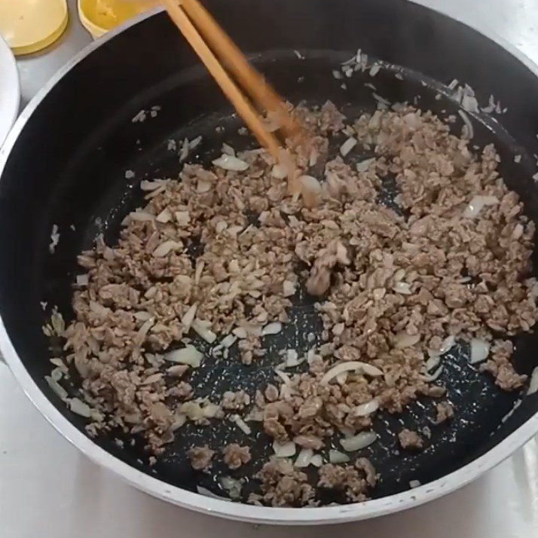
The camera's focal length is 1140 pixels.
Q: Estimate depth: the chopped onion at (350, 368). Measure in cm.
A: 55.2
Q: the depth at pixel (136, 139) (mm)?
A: 615
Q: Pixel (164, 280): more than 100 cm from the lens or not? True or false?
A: false
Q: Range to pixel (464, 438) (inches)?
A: 21.4
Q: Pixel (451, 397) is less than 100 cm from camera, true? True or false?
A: true
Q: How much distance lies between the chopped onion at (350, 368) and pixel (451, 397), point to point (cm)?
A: 5.2
